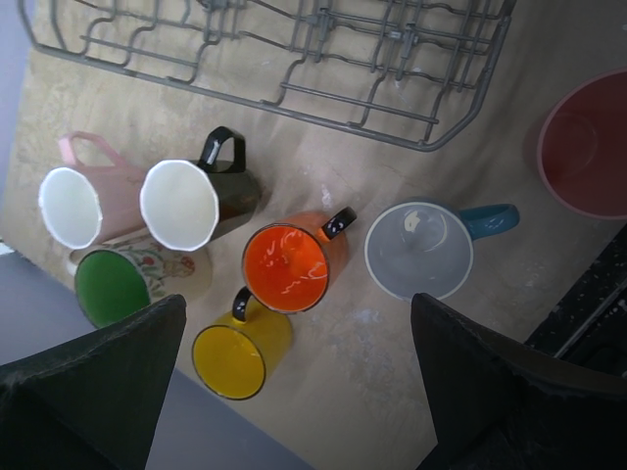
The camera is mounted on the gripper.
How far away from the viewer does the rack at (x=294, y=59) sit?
Around 15.4 inches
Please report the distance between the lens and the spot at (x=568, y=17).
Around 12.4 inches
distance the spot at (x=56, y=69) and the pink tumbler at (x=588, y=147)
Around 24.2 inches
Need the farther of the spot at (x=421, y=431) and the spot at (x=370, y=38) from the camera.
The spot at (x=421, y=431)
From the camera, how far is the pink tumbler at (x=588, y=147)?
Around 13.0 inches
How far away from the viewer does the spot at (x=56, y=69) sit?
Around 19.3 inches
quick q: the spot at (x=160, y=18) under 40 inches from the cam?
Yes
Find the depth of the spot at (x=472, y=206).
Around 14.6 inches
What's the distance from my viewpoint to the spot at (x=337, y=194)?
Around 16.2 inches
